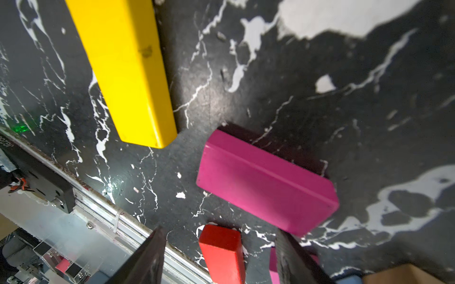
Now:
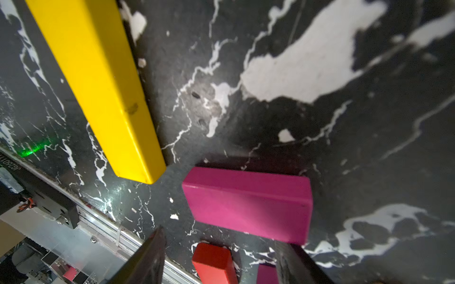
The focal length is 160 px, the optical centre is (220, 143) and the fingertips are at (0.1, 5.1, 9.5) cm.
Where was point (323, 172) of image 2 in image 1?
[364, 129]
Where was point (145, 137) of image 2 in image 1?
[158, 90]
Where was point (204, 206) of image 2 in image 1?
[218, 178]
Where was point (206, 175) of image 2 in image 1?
[224, 140]
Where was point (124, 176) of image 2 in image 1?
[131, 140]
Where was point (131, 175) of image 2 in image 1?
[139, 139]
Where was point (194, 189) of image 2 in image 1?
[212, 151]
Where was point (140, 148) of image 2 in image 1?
[152, 103]
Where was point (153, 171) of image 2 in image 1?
[164, 133]
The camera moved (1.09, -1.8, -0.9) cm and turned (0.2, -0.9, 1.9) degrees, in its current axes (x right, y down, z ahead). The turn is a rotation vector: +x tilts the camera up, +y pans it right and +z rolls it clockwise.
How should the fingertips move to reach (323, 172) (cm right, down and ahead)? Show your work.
In image 1: (364, 129)
Lens distortion: small
Without the rotation = (364, 129) rotated by (-0.2, 0.9, -1.9) degrees = (368, 124)
Disparity in y = 124 - 172 = -48 px
Pixels from centre = 124 - 143 = -19 px
Depth = (focal length * move down - pixels from centre * move ahead) / disparity = (160 * (-1.8) - (-19) * (-0.9)) / (-48) = (-288 - 17.1) / (-48) = -305.1 / (-48) = 6.4 cm
Right of the camera = (x - centre x) * depth / focal length = (323 - 220) * 6.4 / 160 = 4.1 cm
Down from the camera = (y - centre y) * depth / focal length = (172 - 143) * 6.4 / 160 = 1.2 cm
From the fingertips = (right, down, depth) - fingertips = (4.1, 1.2, 6.4) - (0.1, 5.1, 9.5) = (4.0, -3.9, -3.1) cm
Is that point where the fingertips would close? no
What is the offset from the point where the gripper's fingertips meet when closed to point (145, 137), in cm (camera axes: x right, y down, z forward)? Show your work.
In image 1: (158, 90)
Lens distortion: small
Without the rotation = (158, 90) rotated by (-0.2, 0.9, -1.9) degrees = (159, 93)
Disparity in y = 93 - 137 = -44 px
Pixels from centre = 93 - 143 = -50 px
Depth = (focal length * move down - pixels from centre * move ahead) / disparity = (160 * (-1.8) - (-50) * (-0.9)) / (-44) = (-288 - 45) / (-44) = -333 / (-44) = 7.6 cm
Right of the camera = (x - centre x) * depth / focal length = (145 - 220) * 7.6 / 160 = -3.6 cm
Down from the camera = (y - centre y) * depth / focal length = (137 - 143) * 7.6 / 160 = -0.3 cm
From the fingertips = (right, down, depth) - fingertips = (-3.6, -0.3, 7.6) - (0.1, 5.1, 9.5) = (-3.7, -5.4, -1.9) cm
Is that point where the fingertips would close? no
